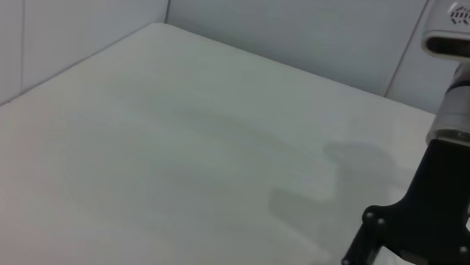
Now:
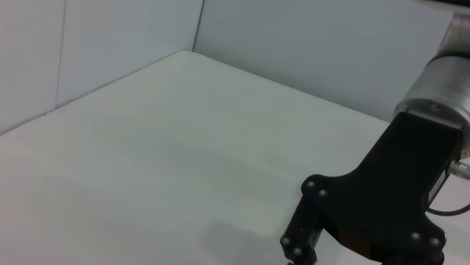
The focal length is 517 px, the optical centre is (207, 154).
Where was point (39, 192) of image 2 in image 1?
[6, 191]
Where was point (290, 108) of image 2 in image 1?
[270, 82]
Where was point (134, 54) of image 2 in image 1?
[102, 31]
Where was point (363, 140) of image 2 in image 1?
[345, 112]
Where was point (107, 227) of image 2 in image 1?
[82, 226]
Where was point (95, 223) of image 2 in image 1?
[69, 223]
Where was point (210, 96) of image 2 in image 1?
[186, 72]
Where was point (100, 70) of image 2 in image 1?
[67, 50]
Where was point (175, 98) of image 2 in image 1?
[149, 76]
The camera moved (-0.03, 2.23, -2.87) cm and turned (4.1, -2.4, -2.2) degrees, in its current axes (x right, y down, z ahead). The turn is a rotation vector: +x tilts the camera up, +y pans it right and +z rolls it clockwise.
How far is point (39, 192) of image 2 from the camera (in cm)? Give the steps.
Same point in image 1: (6, 191)
Lens distortion: small
With the camera's turn undone = (6, 191) rotated by (-4.1, 2.4, 2.2) degrees = (27, 220)
Shift in y = 220 − 192 = 28 px
Pixels from centre = 220 − 154 = 66 px
Depth = (focal length × move down − pixels from centre × move ahead) ÷ shift = (517 × 2.23 − 66 × (-2.87)) ÷ 28 = (1152.91 − (-189.42)) ÷ 28 = 1342.33 ÷ 28 = 47.9 cm
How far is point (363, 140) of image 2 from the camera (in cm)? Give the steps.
Same point in image 1: (345, 112)
Lens distortion: small
With the camera's turn undone = (345, 112) rotated by (-4.1, 2.4, 2.2) degrees = (369, 155)
Shift in y = 155 − 140 = 15 px
Pixels from centre = 155 − 154 = 1 px
Depth = (focal length × move down − pixels from centre × move ahead) ÷ shift = (517 × 2.23 − 1 × (-2.87)) ÷ 15 = (1152.91 − (-2.87)) ÷ 15 = 1155.78 ÷ 15 = 77.1 cm
